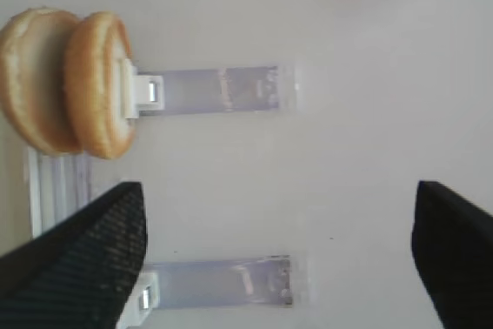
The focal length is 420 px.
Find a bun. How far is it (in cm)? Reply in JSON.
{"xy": [97, 50], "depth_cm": 23.3}
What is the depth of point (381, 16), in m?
0.33
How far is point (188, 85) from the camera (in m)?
0.33
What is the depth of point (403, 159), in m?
0.33
